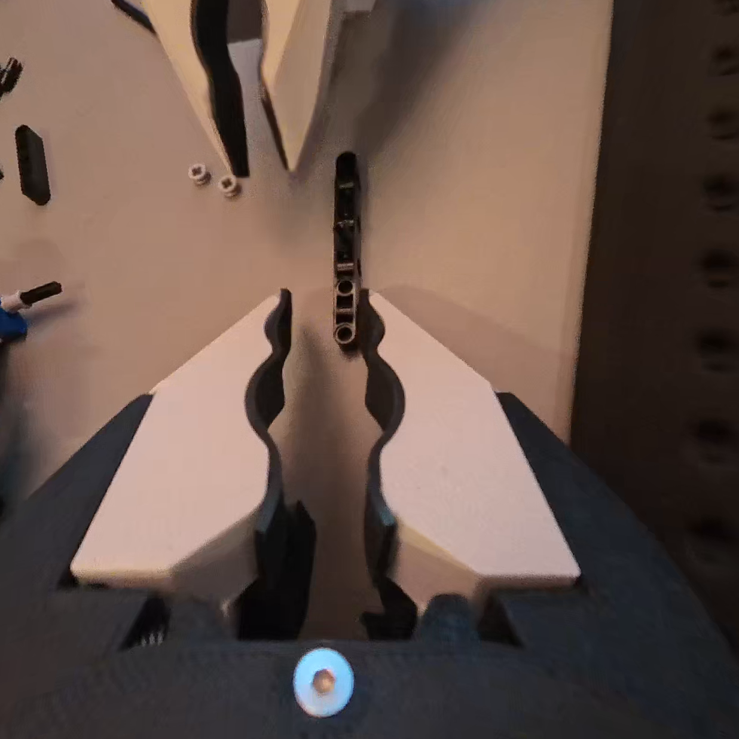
I want to know how far the surface at (x=173, y=71) is from the camera.

Its depth is about 19.9 cm.

Is the surface at (x=663, y=488) farther from the camera than the surface at (x=468, y=78), or is it the other way around?

That's the surface at (x=468, y=78).

The surface at (x=472, y=474) — depth?

About 8.0 cm from the camera.

